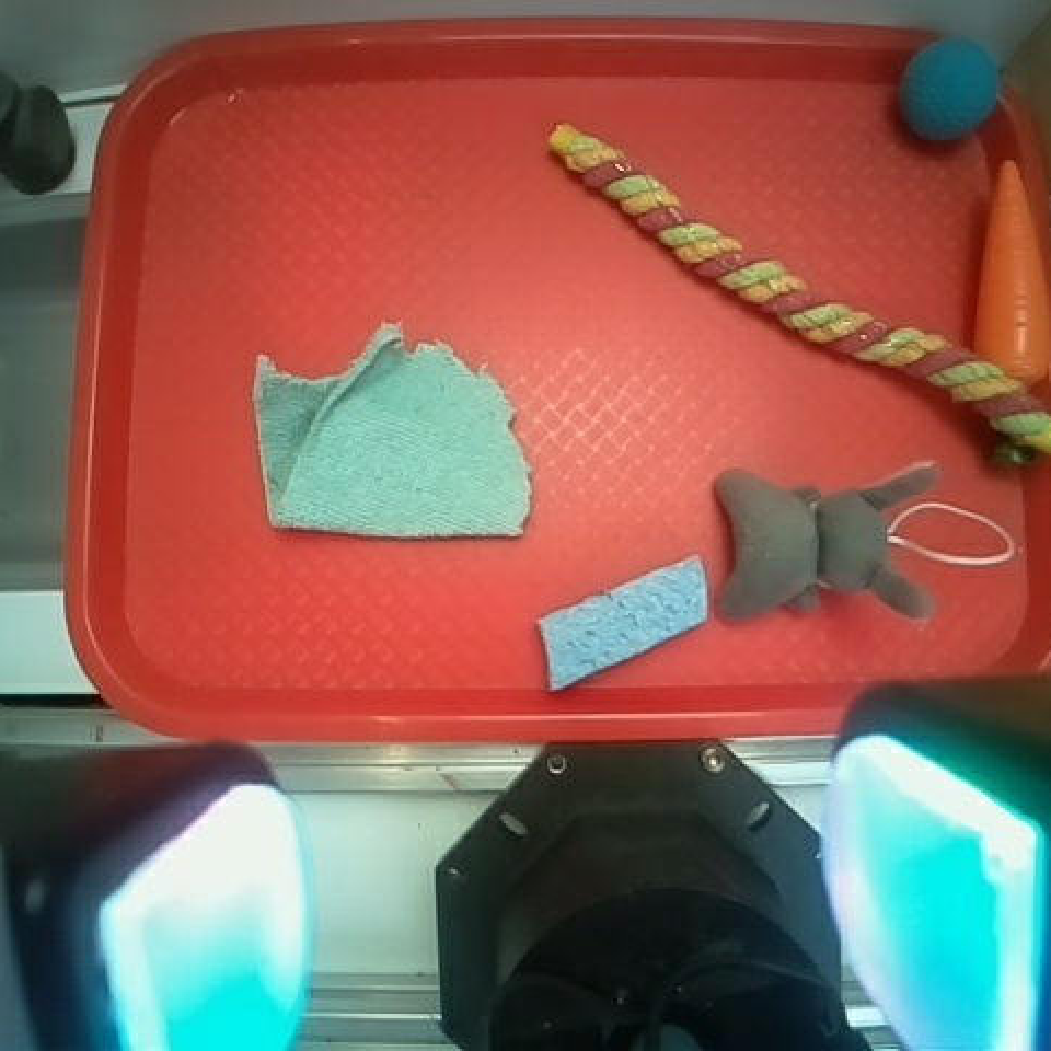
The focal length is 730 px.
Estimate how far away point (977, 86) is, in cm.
28.4
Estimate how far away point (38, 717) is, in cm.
28.7
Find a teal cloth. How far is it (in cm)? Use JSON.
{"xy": [395, 445], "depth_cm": 28.0}
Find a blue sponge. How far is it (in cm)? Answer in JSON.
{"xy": [627, 625], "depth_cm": 27.2}
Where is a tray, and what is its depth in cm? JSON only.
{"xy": [154, 636], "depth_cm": 28.9}
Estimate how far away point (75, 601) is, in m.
0.28
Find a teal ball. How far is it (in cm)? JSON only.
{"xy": [951, 90], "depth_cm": 28.6}
